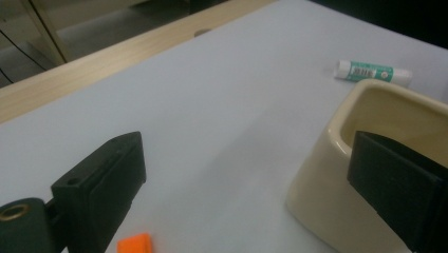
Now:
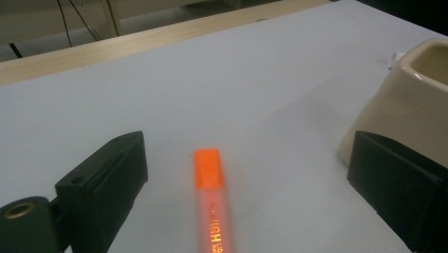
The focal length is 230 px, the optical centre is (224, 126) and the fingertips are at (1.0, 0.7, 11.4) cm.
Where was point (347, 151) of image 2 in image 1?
[293, 207]
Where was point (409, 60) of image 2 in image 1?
[338, 124]
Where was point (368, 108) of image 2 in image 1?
[304, 170]
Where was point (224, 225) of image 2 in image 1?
out of view
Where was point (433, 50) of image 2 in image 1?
[367, 92]
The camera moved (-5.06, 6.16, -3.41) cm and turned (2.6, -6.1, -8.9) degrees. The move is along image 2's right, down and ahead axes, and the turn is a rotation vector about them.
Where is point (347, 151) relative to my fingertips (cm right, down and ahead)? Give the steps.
Same point in image 1: (293, 207)
Lens distortion: small
With the camera's turn undone = (293, 207) rotated by (-2.6, 6.1, 8.9) degrees = (307, 234)
Parallax in y = 234 - 151 = 83 px
Pixels from centre = 234 - 126 = 108 px
Depth = (focal length · move down - pixels from centre · move ahead) / parallax = (230 · 6.16 - 108 · (-3.41)) / 83 = (1416.8 - (-368.28)) / 83 = 1785.08 / 83 = 21.5 cm
Right of the camera = (x - centre x) · depth / focal length = (347 - 224) · 21.5 / 230 = 11.5 cm
Down from the camera = (y - centre y) · depth / focal length = (151 - 126) · 21.5 / 230 = 2.3 cm
From the fingertips = (right, down, depth) - fingertips = (11.5, 2.3, 21.5) - (1.0, 0.7, 11.4) = (10.5, 1.6, 10.1) cm
Would closing now pinch that exact spot? no
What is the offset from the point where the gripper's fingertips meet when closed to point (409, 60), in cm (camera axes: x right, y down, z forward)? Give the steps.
Same point in image 1: (338, 124)
Lens distortion: small
With the camera's turn undone = (338, 124) rotated by (-2.6, 6.1, 8.9) degrees = (369, 155)
Parallax in y = 155 - 60 = 95 px
Pixels from centre = 155 - 126 = 29 px
Depth = (focal length · move down - pixels from centre · move ahead) / parallax = (230 · 6.16 - 29 · (-3.41)) / 95 = (1416.8 - (-98.89)) / 95 = 1515.69 / 95 = 16.0 cm
Right of the camera ≈ 13.0 cm
Down from the camera ≈ -4.7 cm
From the fingertips = (right, down, depth) - fingertips = (13.0, -4.7, 16.0) - (1.0, 0.7, 11.4) = (12.0, -5.4, 4.6) cm
Would closing now pinch that exact spot? no
